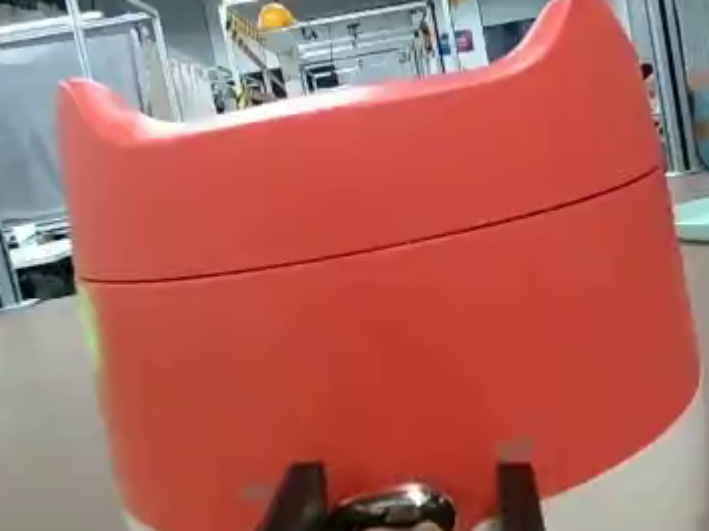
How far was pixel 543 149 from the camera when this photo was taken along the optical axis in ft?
0.554

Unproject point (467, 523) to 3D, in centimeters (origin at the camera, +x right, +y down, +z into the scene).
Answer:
(2.6, 6.0, 18.1)

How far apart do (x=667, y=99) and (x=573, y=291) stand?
4.006 ft

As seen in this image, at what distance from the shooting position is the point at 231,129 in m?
0.168

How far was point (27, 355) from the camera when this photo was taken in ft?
3.089

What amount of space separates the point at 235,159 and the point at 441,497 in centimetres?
8.7

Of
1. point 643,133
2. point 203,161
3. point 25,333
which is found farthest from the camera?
point 25,333

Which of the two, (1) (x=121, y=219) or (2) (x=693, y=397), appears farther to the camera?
(2) (x=693, y=397)

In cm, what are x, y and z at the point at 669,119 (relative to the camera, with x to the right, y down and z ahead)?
(54.1, -25.1, 126.4)

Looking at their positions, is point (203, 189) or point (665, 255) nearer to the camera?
point (203, 189)

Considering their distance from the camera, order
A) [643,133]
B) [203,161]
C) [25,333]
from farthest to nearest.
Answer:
[25,333] > [643,133] > [203,161]

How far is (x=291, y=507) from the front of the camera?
13.4 centimetres

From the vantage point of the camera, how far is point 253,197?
168 millimetres

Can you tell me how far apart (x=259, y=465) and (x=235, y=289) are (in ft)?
0.140

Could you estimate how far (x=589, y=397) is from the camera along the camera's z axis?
18.0 cm

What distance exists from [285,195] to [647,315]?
0.095 m

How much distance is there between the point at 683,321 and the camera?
0.206 meters

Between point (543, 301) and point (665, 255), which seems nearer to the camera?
point (543, 301)

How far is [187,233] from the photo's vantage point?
175mm

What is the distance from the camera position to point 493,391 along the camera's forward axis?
0.174 m

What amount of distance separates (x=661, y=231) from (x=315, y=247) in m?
0.095

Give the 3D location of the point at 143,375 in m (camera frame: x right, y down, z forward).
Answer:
(-0.049, 0.026, 0.194)

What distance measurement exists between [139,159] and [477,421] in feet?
0.315
